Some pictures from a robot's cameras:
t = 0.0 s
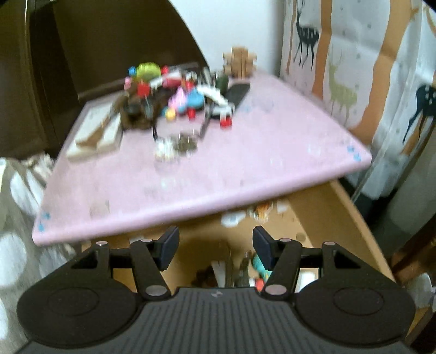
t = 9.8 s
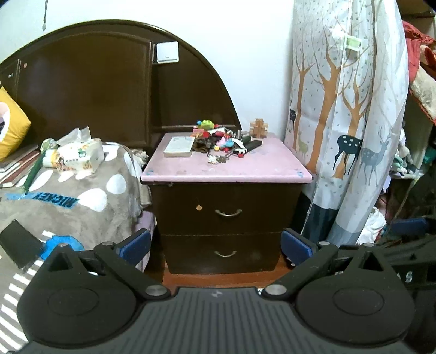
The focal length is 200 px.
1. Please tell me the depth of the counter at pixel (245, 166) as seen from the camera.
57.1 cm
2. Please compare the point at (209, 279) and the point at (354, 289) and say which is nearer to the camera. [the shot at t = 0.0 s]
the point at (354, 289)
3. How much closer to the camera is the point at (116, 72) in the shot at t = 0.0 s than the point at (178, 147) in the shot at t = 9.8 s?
26.0 cm
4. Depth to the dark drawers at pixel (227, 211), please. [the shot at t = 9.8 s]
59.0 cm
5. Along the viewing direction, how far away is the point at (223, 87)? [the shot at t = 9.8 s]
73.9 cm
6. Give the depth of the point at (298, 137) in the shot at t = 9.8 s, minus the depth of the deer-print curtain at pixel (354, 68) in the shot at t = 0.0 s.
39.6 cm
